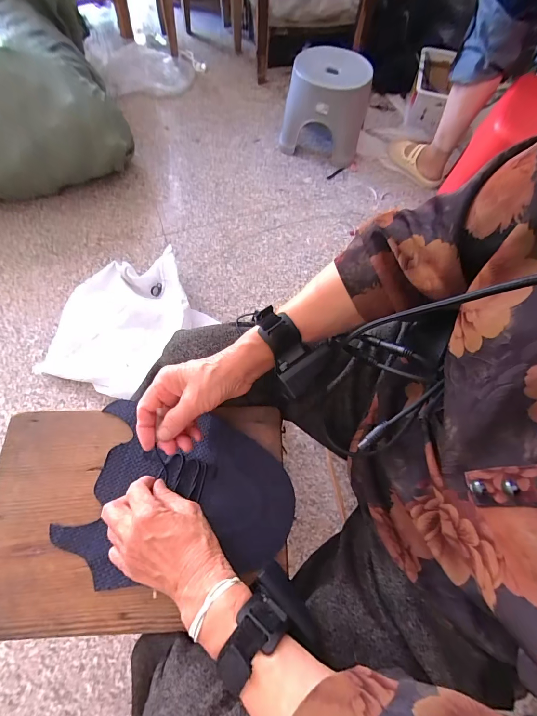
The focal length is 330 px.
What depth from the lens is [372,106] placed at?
134.3 centimetres

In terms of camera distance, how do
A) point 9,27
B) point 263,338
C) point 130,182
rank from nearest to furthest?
1. point 263,338
2. point 9,27
3. point 130,182

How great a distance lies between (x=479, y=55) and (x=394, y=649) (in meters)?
1.274

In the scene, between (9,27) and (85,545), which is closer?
(85,545)

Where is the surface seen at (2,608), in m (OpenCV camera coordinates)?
(-0.264, 0.247, 0.324)

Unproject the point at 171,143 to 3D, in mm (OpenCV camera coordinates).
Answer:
(-357, -787, 1219)

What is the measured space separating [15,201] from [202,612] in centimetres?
131.4

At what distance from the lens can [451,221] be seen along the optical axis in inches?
10.51

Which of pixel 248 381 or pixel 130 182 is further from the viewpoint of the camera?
pixel 130 182

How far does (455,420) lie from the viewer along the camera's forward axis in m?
0.257

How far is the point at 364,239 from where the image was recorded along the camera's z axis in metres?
0.336

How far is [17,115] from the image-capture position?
2.706 feet

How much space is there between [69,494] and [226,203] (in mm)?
992

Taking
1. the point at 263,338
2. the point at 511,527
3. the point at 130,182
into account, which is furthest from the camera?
the point at 130,182

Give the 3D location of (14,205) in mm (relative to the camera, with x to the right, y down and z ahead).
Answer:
(-821, -494, 1066)

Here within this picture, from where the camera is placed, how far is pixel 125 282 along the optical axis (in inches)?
35.49

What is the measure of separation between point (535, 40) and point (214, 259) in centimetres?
106.4

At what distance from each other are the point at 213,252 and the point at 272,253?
18.2cm

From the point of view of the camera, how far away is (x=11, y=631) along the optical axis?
1.041ft

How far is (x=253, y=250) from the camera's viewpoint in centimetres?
103.3

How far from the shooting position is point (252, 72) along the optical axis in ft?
4.735

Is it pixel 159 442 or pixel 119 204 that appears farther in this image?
pixel 119 204

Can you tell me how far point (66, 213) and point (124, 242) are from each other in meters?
0.232
